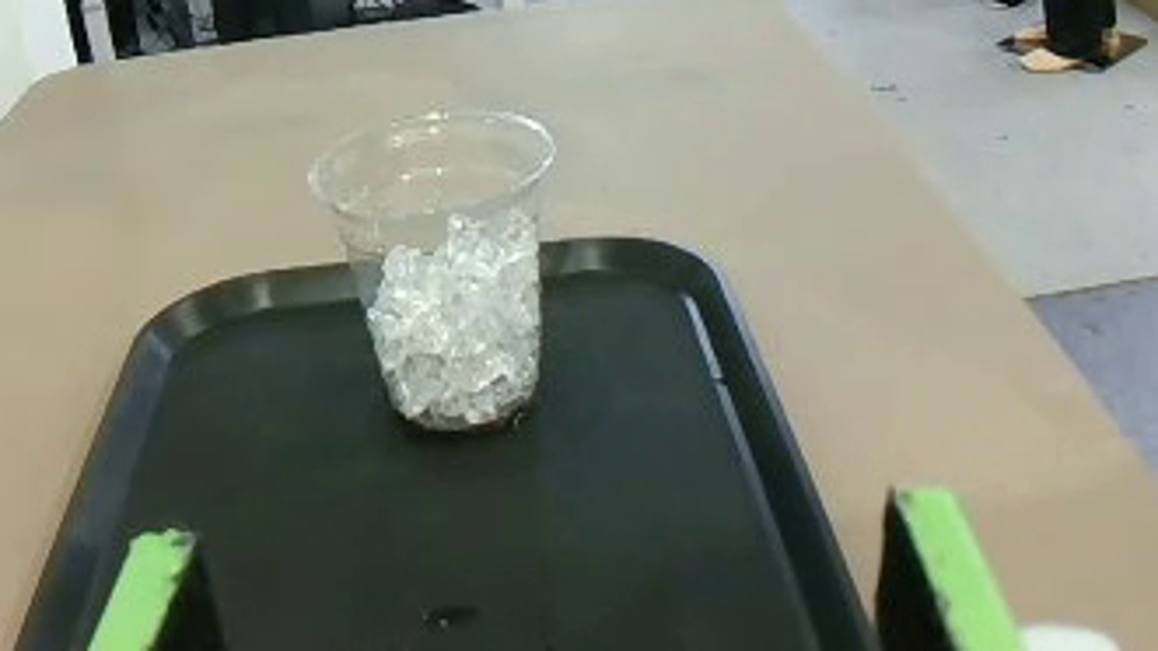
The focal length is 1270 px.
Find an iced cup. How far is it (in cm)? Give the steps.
Pixel: (449, 271)
Opposite edges: (433, 113), (433, 428)
Apparent span = 428 − 113 = 315 px
Actual span ≈ 11.6 cm
Distance = focal length × actual span / apparent span = 1270 × 11.6 / 315 = 46.8 cm
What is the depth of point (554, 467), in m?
0.434
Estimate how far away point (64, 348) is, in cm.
56.7
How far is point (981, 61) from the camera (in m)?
3.108
